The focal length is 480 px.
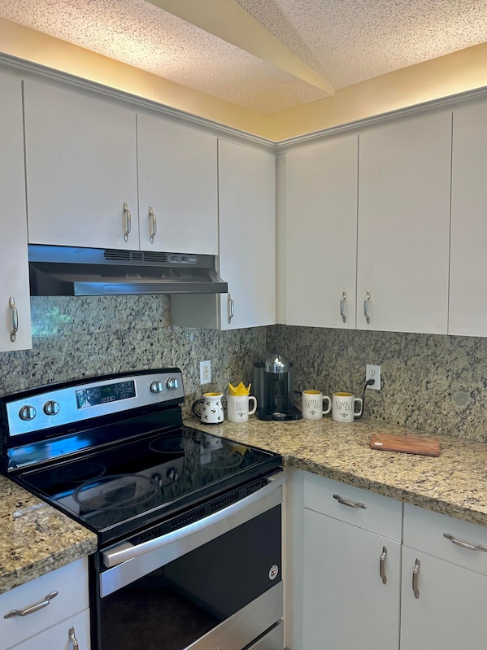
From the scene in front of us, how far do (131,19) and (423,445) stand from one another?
1.84 m

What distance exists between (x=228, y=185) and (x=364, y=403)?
1.20 metres

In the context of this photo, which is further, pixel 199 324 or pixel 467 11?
pixel 199 324

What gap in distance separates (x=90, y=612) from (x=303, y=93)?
2.21 m

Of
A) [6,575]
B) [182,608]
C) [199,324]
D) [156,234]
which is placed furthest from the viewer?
[199,324]

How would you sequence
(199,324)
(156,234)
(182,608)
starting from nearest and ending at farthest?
1. (182,608)
2. (156,234)
3. (199,324)

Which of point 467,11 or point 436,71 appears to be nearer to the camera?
point 467,11

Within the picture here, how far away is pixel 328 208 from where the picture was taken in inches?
83.5

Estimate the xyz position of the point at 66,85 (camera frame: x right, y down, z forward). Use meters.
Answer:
(-0.57, -0.77, 1.55)

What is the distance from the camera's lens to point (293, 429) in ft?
7.15

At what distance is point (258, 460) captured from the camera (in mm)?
1800

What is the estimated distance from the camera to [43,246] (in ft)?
5.05

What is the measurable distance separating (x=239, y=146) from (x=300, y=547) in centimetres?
169

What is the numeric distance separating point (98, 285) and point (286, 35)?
1197mm

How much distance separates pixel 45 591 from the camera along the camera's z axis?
47.4 inches

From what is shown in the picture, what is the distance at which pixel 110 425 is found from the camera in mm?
1945

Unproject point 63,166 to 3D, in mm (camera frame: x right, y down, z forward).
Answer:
(-579, -511, 1556)

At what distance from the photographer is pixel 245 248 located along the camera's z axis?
220 centimetres

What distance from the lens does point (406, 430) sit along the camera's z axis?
7.04ft

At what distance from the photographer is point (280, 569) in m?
1.89

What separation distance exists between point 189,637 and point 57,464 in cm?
74

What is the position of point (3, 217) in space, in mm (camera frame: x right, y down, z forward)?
(-709, -317, 1425)

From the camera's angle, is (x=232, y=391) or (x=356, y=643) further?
(x=232, y=391)
